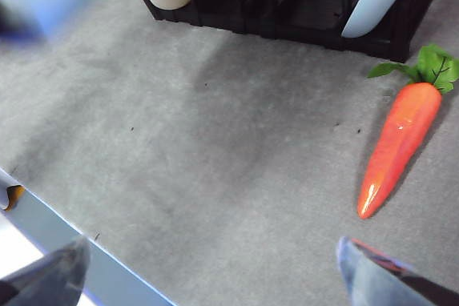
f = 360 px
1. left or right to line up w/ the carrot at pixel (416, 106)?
Right
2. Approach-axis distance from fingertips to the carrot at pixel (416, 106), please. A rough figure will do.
About 9 inches
